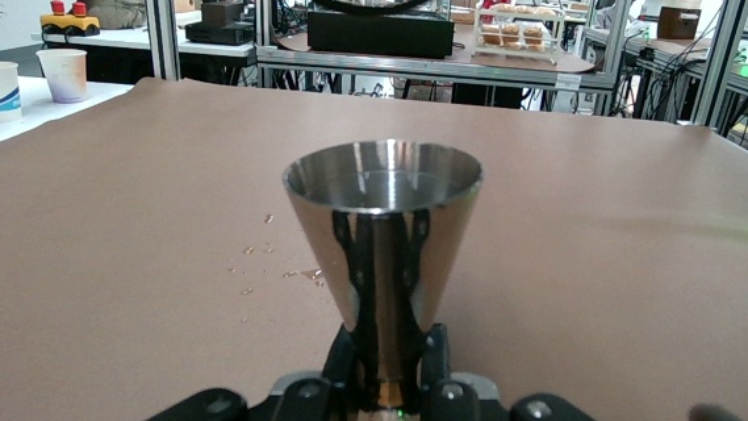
**Tell me: the cup at pixel x=62, y=66 or the steel cone jigger, which is nearer the camera?**
The steel cone jigger.

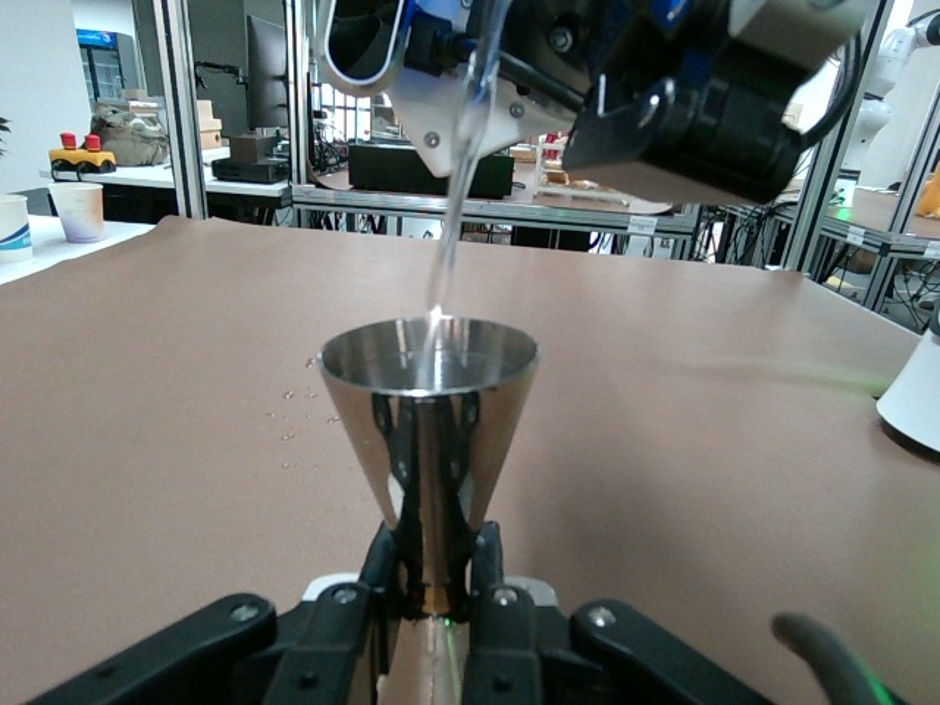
**Tell me: the cup at pixel x=80, y=204 or the steel cone jigger, which is nearer the camera?**
The steel cone jigger.

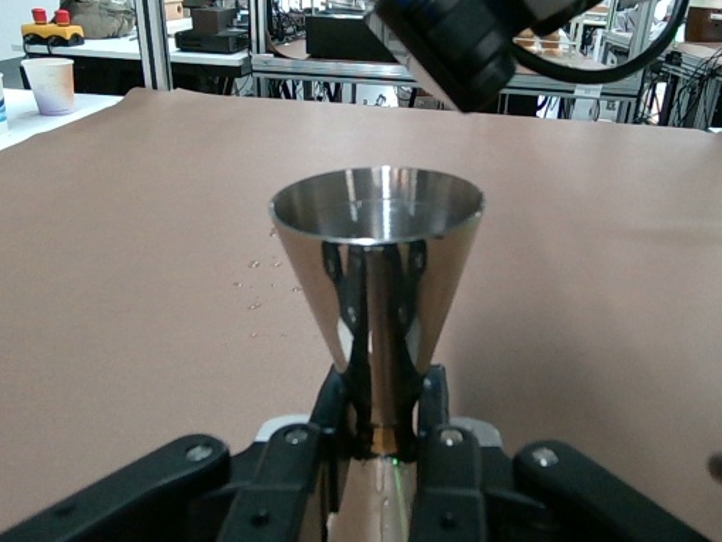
**Tell me: the cup at pixel x=50, y=74 or the steel cone jigger, which is nearer the camera?**
The steel cone jigger.

